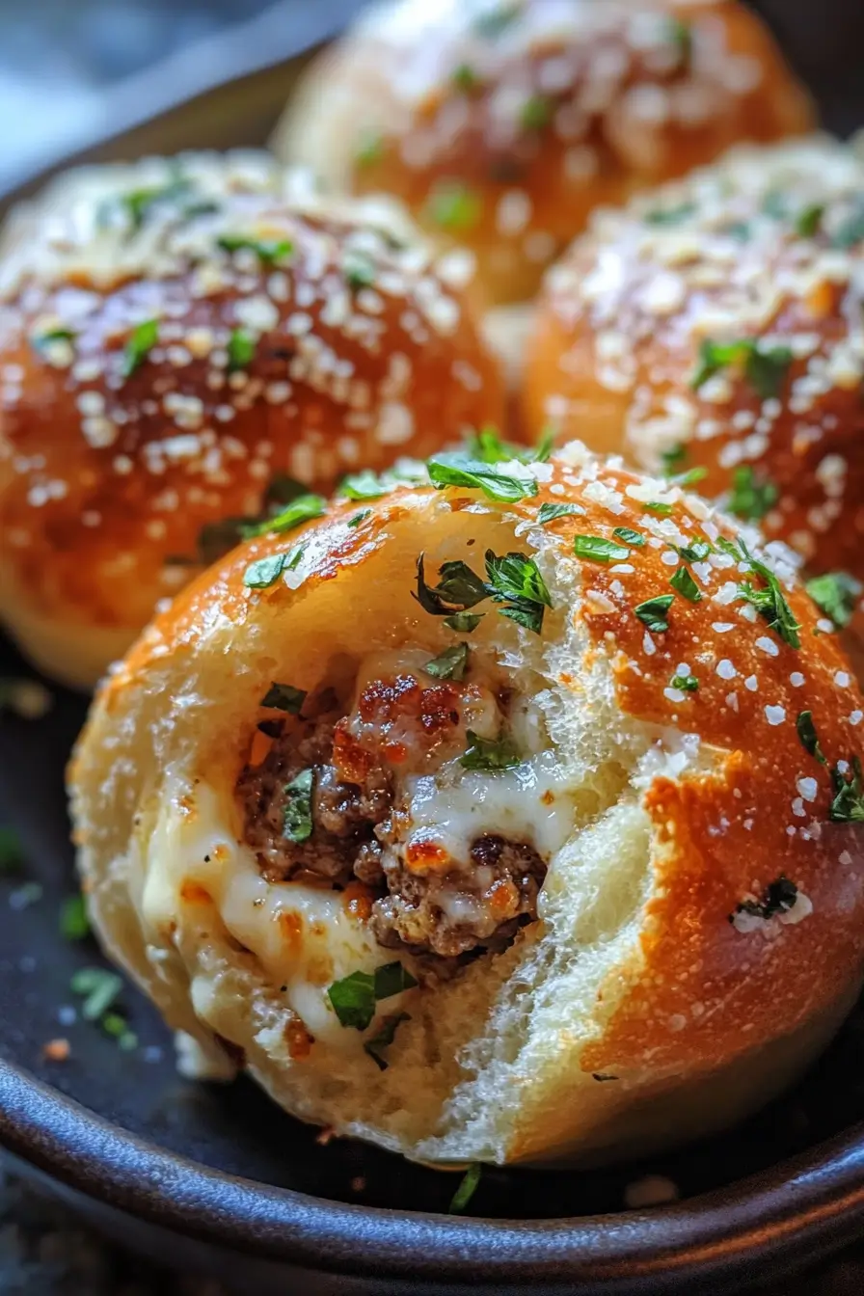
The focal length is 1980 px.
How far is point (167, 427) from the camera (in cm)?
19.9
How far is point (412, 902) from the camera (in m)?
0.155
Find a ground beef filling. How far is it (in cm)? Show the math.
Position in the image: (380, 867)
Endpoints: (245, 771), (514, 930)
Span in pixels = sqrt((514 - 245)^2 + (930 - 771)^2) = 312 px
Actual span: about 2.5 cm
Distance = focal length * actual span / span in pixels = 1980 * 2.5 / 312 = 15.9 cm
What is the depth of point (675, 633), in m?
0.152
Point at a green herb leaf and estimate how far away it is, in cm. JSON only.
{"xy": [478, 477], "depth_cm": 15.8}
